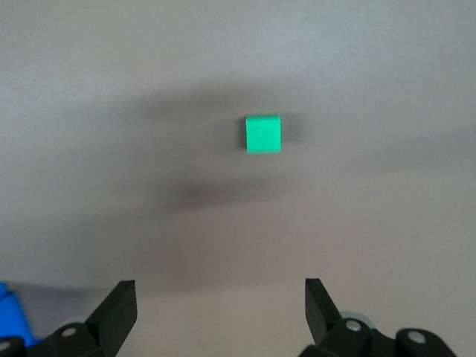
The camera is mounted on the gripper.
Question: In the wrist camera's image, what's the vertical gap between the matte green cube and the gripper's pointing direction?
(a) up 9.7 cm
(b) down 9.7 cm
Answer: a

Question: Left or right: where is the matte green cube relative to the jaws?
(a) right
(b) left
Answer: a

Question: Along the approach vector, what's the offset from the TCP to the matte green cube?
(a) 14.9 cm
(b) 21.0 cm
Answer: a

